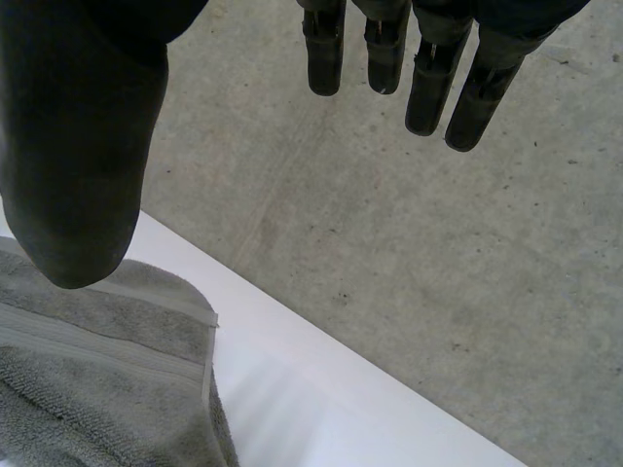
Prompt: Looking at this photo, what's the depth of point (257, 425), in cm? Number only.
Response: 41.9

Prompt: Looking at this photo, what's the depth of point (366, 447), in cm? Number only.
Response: 47.6

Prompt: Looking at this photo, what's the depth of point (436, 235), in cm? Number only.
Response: 63.1

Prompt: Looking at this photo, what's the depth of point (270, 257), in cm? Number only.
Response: 71.6

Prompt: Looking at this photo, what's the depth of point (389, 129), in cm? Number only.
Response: 63.7

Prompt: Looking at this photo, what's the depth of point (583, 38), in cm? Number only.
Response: 55.0

